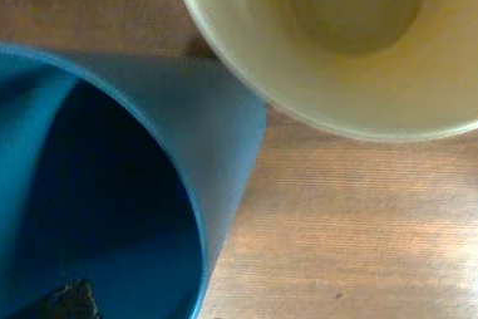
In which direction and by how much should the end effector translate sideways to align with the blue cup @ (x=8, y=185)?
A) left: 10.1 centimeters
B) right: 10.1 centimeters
A
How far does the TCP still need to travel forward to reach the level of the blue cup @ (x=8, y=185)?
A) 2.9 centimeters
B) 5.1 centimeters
B
